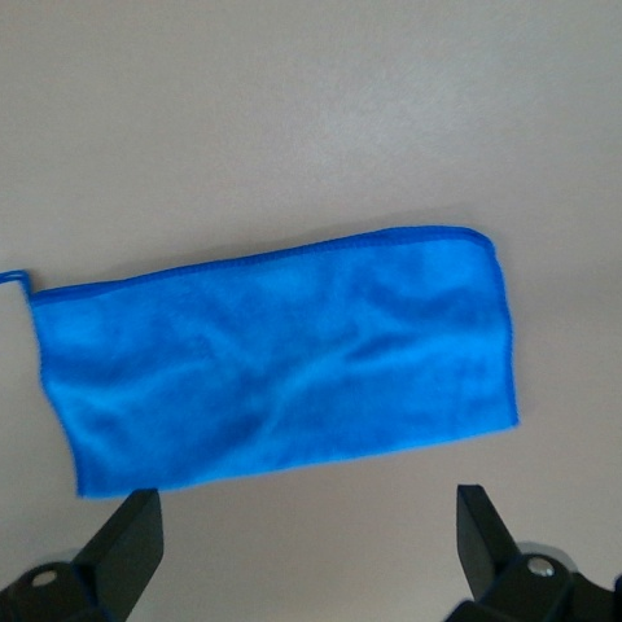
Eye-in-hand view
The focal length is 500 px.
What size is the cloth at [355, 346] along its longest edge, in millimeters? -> 302
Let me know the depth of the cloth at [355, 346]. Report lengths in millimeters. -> 322
